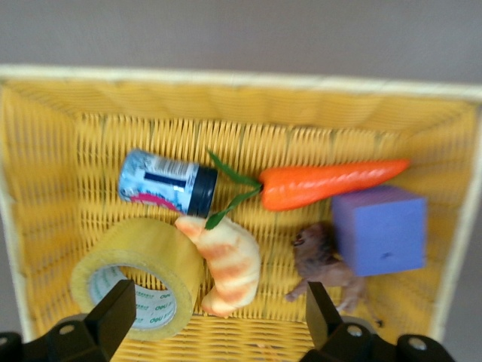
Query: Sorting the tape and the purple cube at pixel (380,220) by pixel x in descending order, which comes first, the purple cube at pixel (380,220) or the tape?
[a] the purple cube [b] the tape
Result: [a]
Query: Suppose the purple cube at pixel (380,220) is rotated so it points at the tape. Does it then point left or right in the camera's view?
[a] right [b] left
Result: [b]
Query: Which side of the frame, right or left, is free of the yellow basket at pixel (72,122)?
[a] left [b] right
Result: [b]
